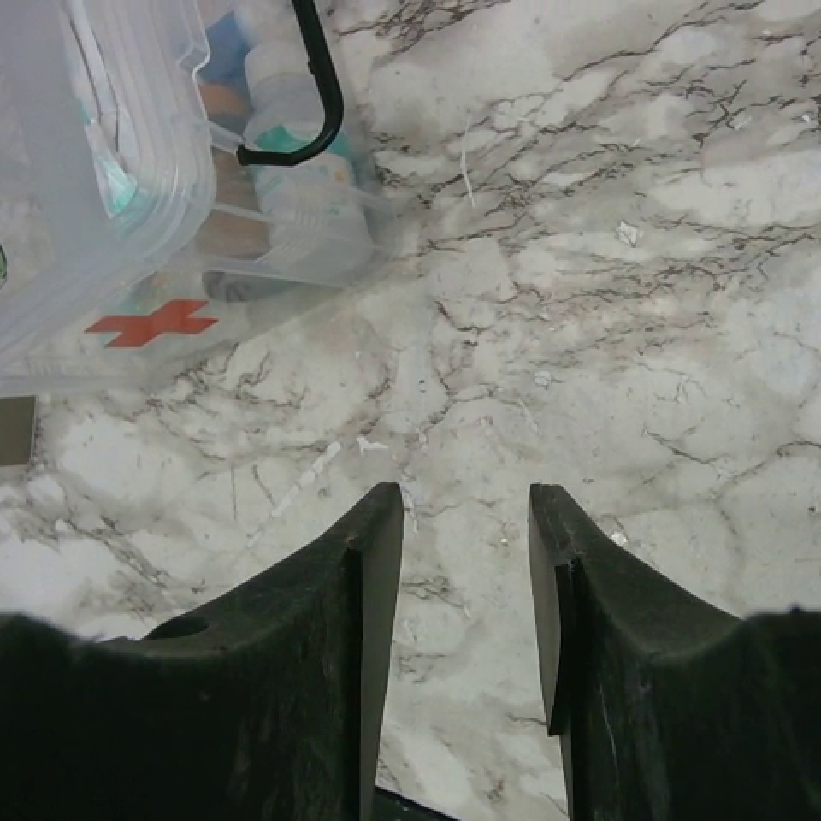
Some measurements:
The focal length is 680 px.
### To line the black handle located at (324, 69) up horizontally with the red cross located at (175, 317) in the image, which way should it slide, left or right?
left

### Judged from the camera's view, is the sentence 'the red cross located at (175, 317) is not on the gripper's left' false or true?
false

